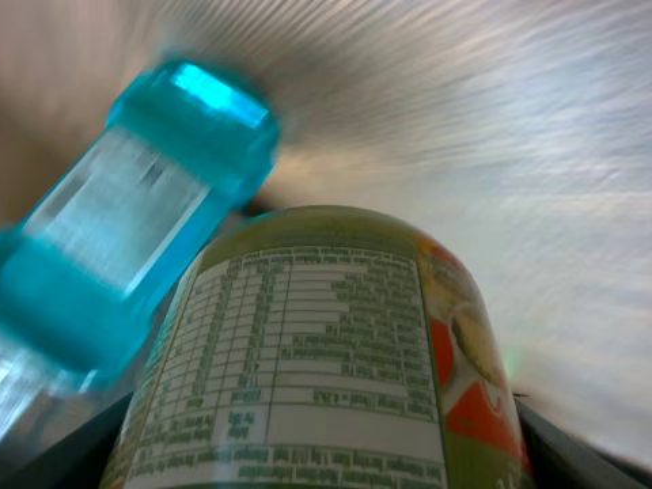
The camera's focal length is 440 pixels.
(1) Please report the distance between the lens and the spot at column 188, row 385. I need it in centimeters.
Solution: 6.4 centimeters
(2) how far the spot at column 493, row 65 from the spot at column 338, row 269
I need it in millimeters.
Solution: 68 millimeters
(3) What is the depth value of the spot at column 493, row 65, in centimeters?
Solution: 10.4 centimeters
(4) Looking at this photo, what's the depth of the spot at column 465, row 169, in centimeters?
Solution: 14.4 centimeters
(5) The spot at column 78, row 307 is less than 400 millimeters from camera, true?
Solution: yep
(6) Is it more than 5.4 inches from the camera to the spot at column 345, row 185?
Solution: yep
